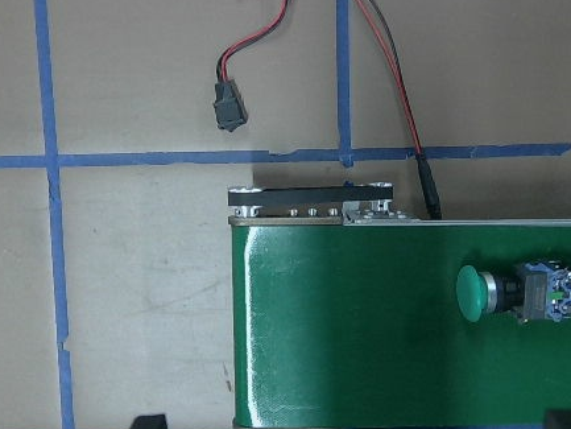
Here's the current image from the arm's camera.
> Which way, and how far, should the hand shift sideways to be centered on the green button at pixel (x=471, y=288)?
right by 4.1 inches
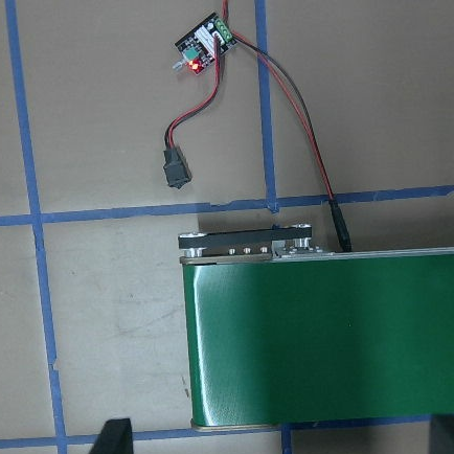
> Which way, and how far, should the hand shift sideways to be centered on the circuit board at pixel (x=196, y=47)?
left by 2.2 inches
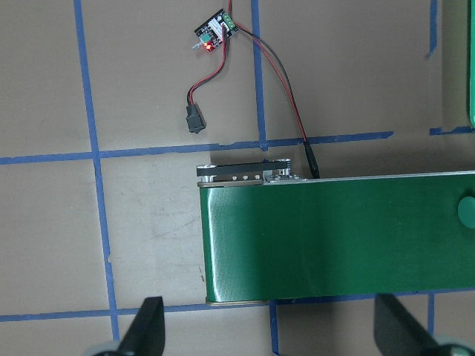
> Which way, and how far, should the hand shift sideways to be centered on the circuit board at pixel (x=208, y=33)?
left by 2.2 inches
